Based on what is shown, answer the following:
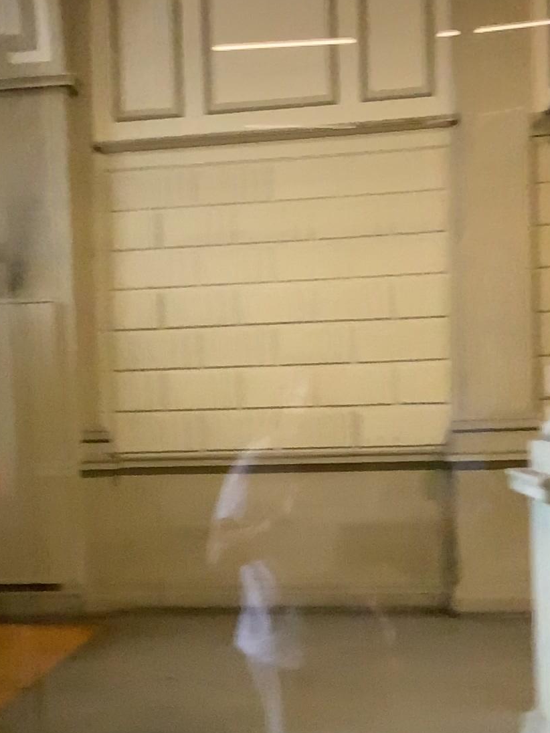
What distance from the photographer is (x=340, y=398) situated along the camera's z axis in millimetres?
1434

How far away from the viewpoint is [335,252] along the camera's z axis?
145 centimetres

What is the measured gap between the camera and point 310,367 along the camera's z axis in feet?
4.72

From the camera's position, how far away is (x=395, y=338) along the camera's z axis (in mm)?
1440

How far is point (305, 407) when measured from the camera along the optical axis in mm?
1434

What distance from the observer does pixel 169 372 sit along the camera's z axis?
1439 millimetres

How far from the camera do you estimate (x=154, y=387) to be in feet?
4.71

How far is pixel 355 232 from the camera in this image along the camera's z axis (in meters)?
1.46
